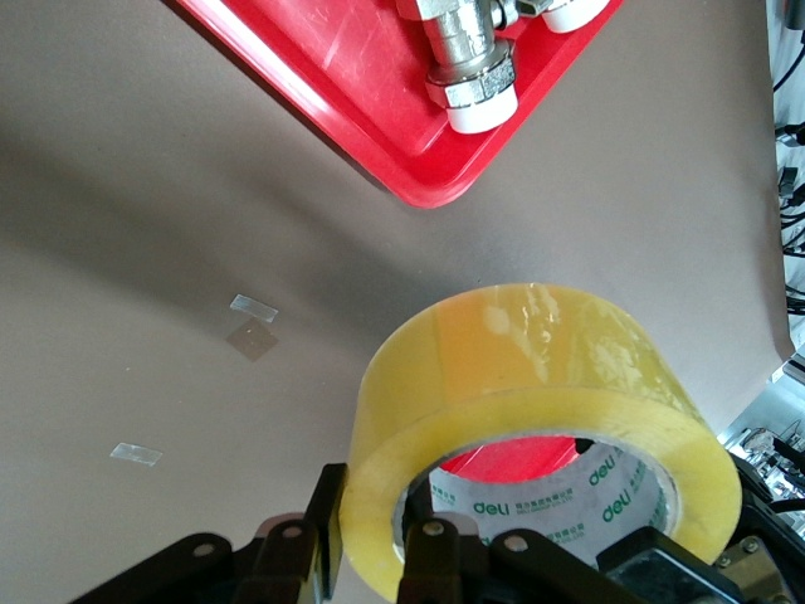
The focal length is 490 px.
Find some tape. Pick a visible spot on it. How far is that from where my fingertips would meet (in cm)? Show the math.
Where the fingertips would meet: pixel (375, 491), depth ≈ 16.4 cm
Tape: pixel (501, 364), depth ≈ 11.3 cm
Forward = object depth − fingertip depth = 11.3 − 16.4 = -5.1 cm
Right of the fingertips ≈ 3.2 cm
Down from the fingertips ≈ -4.9 cm
Total distance = √(forward² + right² + down²) = √((-5.1)² + 3.2² + (-4.9)²) = 7.8 cm
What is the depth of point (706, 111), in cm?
44.7
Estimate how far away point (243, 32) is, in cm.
21.4
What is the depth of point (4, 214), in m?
0.230
